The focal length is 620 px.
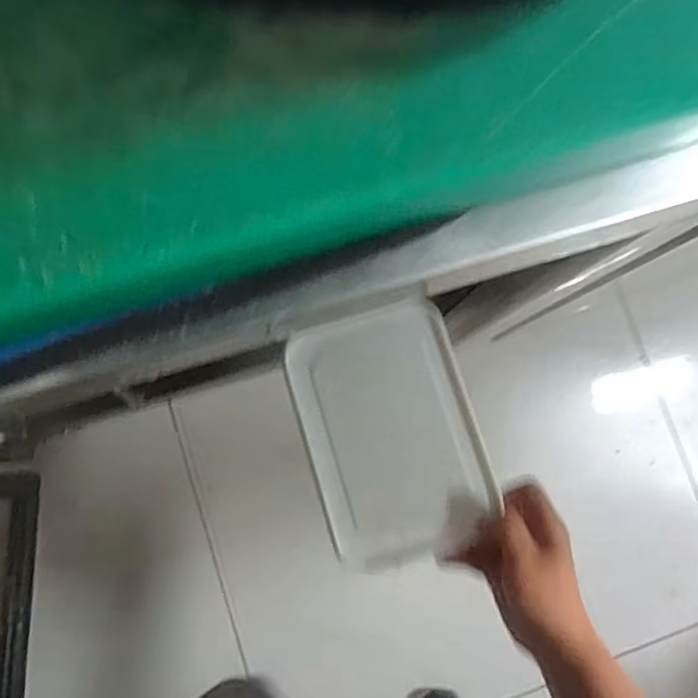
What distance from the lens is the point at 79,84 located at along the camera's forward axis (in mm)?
207

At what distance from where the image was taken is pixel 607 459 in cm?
111.8

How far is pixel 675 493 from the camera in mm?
1066

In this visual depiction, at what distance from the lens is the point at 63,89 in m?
0.206

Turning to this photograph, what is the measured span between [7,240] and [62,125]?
4.3 centimetres

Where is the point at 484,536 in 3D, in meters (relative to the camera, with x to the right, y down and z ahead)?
(0.110, 0.153, 0.504)

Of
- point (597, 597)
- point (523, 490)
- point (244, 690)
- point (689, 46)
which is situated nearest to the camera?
point (689, 46)

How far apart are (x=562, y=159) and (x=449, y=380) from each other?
31.2 centimetres

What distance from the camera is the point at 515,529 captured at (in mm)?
484

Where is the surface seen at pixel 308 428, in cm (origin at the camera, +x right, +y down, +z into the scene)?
(-3.5, 6.8, 53.0)

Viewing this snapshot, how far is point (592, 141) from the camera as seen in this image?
24.8cm

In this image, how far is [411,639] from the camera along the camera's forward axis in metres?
0.997

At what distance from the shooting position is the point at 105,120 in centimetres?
20.4

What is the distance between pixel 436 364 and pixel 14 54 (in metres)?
0.403

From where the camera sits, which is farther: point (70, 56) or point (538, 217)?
point (538, 217)

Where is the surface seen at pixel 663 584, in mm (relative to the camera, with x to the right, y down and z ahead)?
(541, 406, 1064)

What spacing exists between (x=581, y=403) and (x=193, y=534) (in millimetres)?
722

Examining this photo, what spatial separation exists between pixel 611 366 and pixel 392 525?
2.444 ft

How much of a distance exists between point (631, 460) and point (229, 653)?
0.756 meters

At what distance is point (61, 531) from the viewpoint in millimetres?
996

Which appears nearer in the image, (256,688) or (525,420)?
(256,688)

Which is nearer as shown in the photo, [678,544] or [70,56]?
[70,56]

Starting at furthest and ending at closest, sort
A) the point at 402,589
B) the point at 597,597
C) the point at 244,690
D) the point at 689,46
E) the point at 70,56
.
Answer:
the point at 597,597
the point at 402,589
the point at 244,690
the point at 689,46
the point at 70,56
